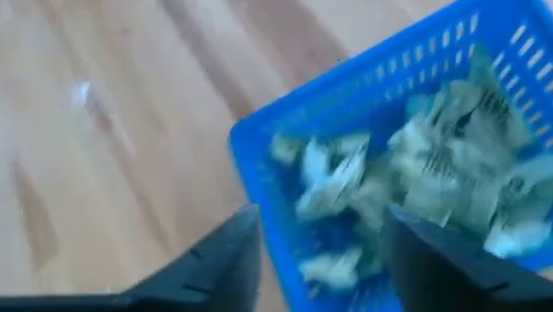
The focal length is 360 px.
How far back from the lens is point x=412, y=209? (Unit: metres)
0.165
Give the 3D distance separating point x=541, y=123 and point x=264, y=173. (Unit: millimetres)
138
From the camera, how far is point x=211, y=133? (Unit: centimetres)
26.0
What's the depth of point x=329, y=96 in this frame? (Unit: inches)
7.2
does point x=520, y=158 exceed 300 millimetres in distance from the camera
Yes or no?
No
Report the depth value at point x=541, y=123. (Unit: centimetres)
16.5
